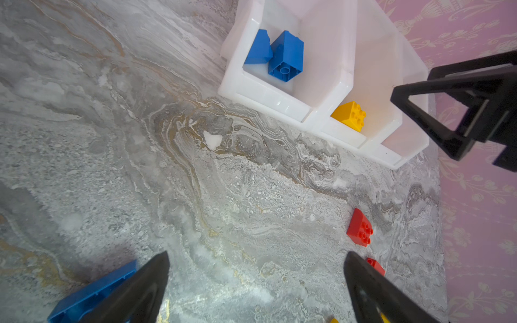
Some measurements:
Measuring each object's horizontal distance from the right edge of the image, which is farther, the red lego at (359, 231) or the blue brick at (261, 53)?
the blue brick
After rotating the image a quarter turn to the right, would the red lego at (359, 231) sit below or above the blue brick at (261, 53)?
below
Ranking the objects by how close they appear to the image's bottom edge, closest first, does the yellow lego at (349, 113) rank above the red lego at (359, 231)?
no
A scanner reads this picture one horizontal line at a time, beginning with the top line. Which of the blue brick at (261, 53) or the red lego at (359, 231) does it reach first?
the blue brick
